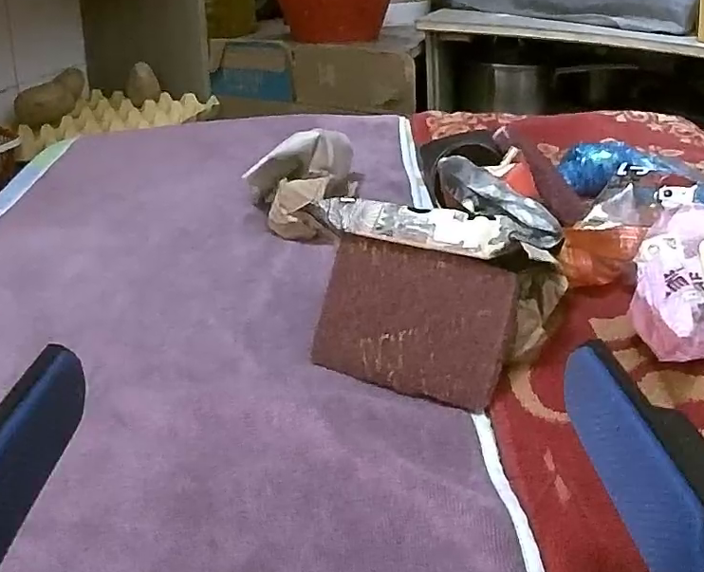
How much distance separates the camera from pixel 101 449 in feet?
0.727

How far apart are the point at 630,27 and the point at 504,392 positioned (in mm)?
849

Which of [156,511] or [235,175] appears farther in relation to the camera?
[235,175]

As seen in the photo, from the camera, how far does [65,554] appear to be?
0.575 ft

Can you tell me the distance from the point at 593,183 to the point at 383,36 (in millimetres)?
652

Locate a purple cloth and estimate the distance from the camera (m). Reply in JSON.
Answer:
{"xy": [170, 436], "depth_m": 0.231}

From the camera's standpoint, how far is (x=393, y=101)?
0.822m

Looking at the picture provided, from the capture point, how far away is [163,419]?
239mm

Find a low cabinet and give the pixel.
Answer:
(625, 74)

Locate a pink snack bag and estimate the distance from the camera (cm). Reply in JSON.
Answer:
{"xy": [696, 289], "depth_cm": 22.4}

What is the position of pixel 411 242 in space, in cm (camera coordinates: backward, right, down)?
(-24.9, 2.5, -1.8)

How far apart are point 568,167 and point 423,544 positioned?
324 mm

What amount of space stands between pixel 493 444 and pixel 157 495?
13.1 cm

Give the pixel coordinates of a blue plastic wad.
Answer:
(616, 161)

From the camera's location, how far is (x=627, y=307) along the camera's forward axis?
29.5cm

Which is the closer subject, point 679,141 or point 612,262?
point 612,262

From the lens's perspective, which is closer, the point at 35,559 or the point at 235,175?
the point at 35,559

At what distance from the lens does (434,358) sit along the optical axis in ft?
0.807

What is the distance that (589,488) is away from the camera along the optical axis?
0.200 meters

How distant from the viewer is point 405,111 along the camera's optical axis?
32.19 inches

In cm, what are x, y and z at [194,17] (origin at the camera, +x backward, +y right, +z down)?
(-84.0, -25.2, -42.3)
